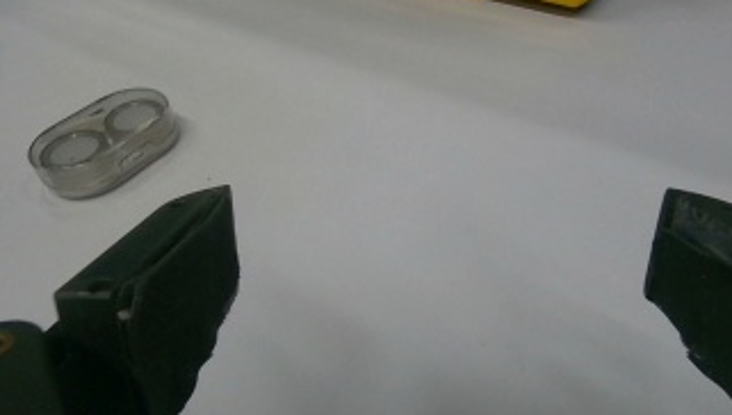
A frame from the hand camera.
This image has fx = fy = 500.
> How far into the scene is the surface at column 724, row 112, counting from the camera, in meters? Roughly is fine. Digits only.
0.23
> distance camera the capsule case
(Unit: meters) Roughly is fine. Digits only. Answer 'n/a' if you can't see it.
0.22
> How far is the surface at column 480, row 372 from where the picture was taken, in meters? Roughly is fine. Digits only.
0.15
